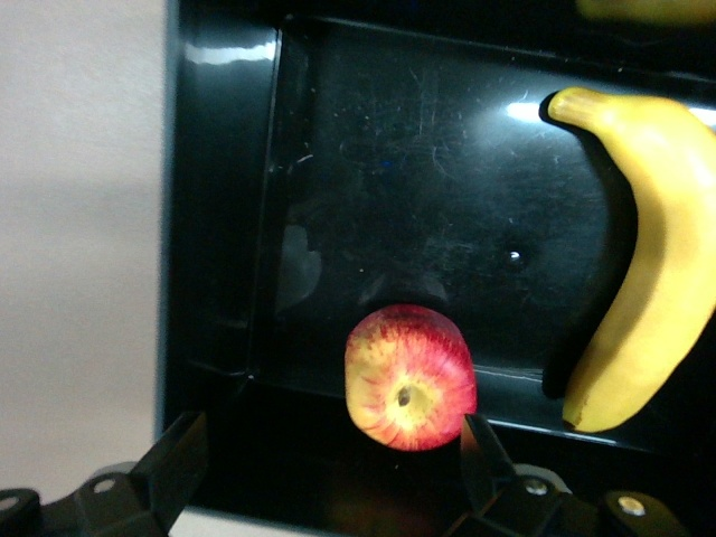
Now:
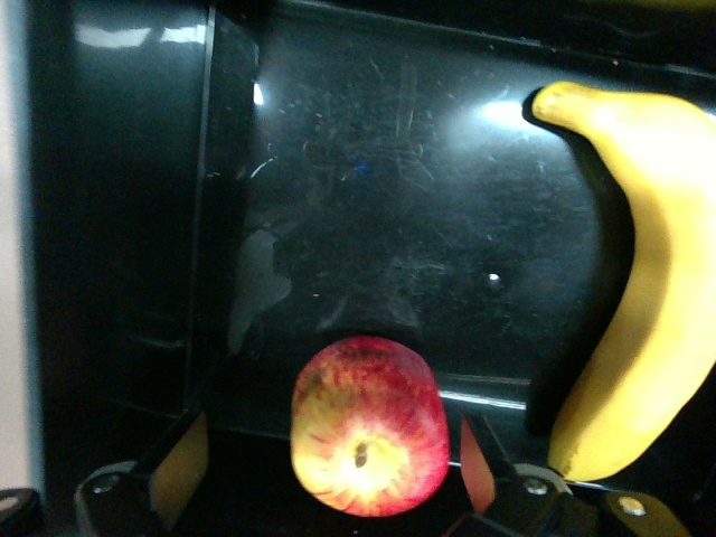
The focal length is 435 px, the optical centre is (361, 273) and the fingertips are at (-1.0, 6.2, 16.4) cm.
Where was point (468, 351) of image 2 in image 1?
[491, 320]
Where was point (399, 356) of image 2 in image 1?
[434, 318]
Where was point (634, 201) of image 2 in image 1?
[637, 189]
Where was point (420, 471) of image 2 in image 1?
[452, 410]
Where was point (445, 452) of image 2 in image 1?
[474, 394]
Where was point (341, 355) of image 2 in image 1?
[386, 317]
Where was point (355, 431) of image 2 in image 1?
[399, 375]
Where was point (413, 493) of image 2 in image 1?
[447, 429]
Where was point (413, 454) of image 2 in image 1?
[447, 395]
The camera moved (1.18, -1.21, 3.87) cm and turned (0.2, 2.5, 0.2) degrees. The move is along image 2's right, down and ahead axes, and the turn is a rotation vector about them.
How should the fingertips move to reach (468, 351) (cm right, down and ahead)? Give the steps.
In image 1: (491, 320)
Lens distortion: small
With the camera's turn undone = (491, 320) rotated by (-0.2, -2.5, -0.2) degrees = (471, 321)
Parallax in y = 321 - 351 = -30 px
Pixels from centre = 321 - 273 = 48 px
Depth = (focal length * move down - pixels from centre * move ahead) / parallax = (435 * (-1.21) - 48 * 3.87) / (-30) = (-526.35 - 185.76) / (-30) = -712.11 / (-30) = 23.7 cm
Right of the camera = (x - centre x) * depth / focal length = (468 - 361) * 23.7 / 435 = 5.8 cm
Down from the camera = (y - centre y) * depth / focal length = (351 - 273) * 23.7 / 435 = 4.2 cm
Offset = (right, down, depth) - fingertips = (5.8, 4.2, 23.7) - (-1.0, 6.2, 16.4) = (6.8, -2.0, 7.3) cm
Would the fingertips close on that exact spot? no
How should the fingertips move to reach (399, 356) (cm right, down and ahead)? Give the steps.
In image 1: (434, 318)
Lens distortion: small
With the camera's turn undone = (434, 318) rotated by (-0.2, -2.5, -0.2) degrees = (415, 319)
Parallax in y = 319 - 356 = -37 px
Pixels from centre = 319 - 273 = 46 px
Depth = (focal length * move down - pixels from centre * move ahead) / parallax = (435 * (-1.21) - 46 * 3.87) / (-37) = (-526.35 - 178.02) / (-37) = -704.37 / (-37) = 19.0 cm
Right of the camera = (x - centre x) * depth / focal length = (399 - 361) * 19.0 / 435 = 1.7 cm
Down from the camera = (y - centre y) * depth / focal length = (356 - 273) * 19.0 / 435 = 3.6 cm
Offset = (right, down, depth) - fingertips = (1.7, 3.6, 19.0) - (-1.0, 6.2, 16.4) = (2.7, -2.6, 2.6) cm
Would the fingertips close on that exact spot? no
